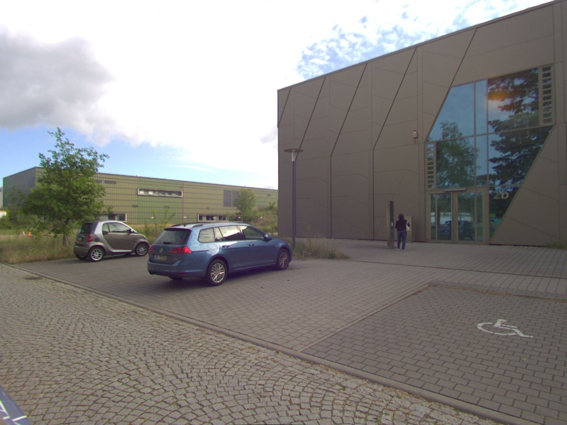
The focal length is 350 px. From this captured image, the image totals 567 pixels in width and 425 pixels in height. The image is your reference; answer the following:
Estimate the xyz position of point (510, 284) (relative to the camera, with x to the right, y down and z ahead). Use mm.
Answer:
(4965, 1522, 7912)

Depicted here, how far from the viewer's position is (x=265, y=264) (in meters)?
9.76

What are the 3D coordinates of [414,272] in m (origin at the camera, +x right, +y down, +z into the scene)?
(3.52, 1.57, 9.63)

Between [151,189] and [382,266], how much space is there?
235ft

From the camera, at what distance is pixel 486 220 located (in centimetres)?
1622

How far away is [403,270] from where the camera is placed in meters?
9.96

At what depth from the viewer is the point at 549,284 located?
785 cm

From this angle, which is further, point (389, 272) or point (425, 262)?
point (425, 262)

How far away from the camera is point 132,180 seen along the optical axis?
71.4 metres

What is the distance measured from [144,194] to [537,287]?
74.8 metres

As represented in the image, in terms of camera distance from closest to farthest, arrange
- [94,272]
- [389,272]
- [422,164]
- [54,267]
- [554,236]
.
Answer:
[389,272] → [94,272] → [54,267] → [554,236] → [422,164]

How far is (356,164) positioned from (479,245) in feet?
24.7

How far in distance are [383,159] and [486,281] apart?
39.1 feet

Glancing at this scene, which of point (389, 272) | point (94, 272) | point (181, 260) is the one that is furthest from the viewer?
point (94, 272)

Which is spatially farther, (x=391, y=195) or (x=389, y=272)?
(x=391, y=195)

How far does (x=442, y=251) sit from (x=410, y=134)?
6.91 metres

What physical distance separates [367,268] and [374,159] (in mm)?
10718

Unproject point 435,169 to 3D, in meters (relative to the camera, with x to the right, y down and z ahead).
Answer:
(7.45, -2.04, 17.60)

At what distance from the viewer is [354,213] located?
20367mm

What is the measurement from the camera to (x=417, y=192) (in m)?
18.1

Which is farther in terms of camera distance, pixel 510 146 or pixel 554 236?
pixel 510 146

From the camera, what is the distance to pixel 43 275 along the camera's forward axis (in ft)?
34.9

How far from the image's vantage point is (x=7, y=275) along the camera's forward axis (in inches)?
412
